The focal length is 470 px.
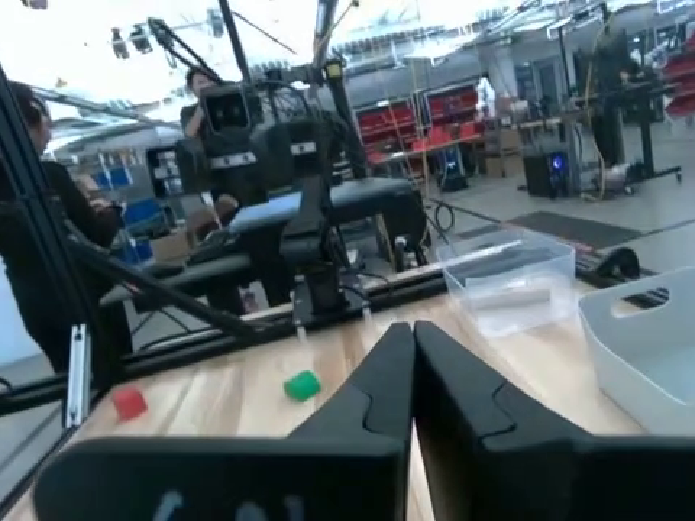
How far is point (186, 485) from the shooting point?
0.111 feet

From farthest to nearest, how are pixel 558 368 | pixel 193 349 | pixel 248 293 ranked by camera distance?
pixel 248 293 → pixel 193 349 → pixel 558 368

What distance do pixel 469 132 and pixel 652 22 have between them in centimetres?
217.8

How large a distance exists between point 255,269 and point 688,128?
5.521m

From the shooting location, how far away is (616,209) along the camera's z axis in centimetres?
434.1

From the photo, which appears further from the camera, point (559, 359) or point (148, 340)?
point (148, 340)

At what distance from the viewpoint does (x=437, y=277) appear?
0.806 m

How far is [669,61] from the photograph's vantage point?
15.454 feet

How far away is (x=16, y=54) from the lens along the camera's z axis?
3805mm

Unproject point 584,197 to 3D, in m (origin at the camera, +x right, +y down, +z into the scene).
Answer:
(2.626, -0.698, 5.023)

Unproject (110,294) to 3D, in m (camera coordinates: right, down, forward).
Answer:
(-0.378, 0.054, 0.755)

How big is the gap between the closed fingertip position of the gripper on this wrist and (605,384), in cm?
37.4

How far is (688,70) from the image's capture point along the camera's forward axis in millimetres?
4703

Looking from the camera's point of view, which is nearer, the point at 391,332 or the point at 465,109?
the point at 391,332

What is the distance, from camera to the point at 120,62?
3.989 m

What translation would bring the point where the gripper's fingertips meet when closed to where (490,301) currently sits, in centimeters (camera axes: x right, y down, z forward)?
(15.9, 3.2, 45.1)

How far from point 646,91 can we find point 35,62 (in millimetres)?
5837

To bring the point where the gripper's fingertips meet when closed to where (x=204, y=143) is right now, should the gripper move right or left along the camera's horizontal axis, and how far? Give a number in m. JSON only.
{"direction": "left", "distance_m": 0.169}

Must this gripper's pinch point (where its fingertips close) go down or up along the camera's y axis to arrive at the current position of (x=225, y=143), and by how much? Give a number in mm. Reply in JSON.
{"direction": "up", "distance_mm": 147}

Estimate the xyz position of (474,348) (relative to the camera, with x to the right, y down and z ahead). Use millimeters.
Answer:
(155, 107, 562)

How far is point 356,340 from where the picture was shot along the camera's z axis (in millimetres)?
678

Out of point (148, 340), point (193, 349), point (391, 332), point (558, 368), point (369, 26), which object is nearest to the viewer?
point (391, 332)

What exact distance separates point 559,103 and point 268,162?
5.342 meters

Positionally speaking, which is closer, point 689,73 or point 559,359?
point 559,359

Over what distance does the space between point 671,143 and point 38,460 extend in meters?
6.061

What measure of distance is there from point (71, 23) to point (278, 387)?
4.441m

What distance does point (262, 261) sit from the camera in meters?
1.174
